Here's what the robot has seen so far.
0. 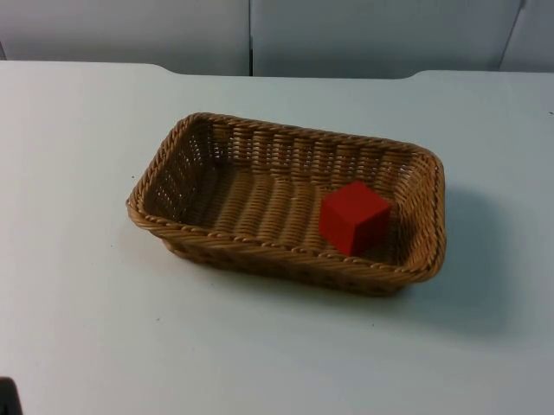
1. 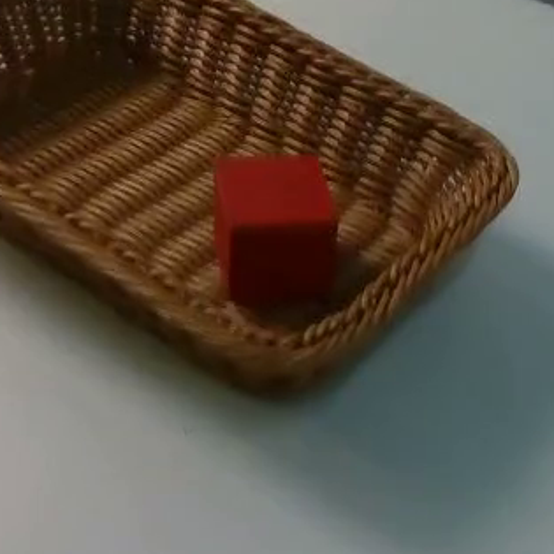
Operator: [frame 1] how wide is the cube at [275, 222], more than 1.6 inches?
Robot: Yes
